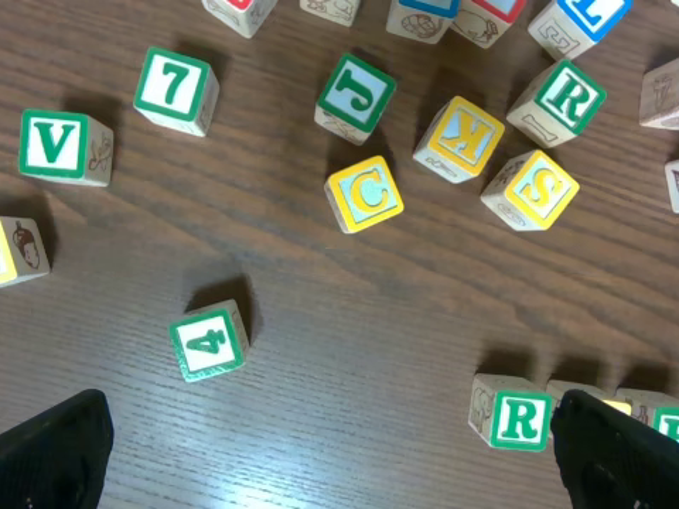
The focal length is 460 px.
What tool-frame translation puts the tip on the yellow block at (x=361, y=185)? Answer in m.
Right by 0.017m / up by 0.004m / forward by 0.145m.

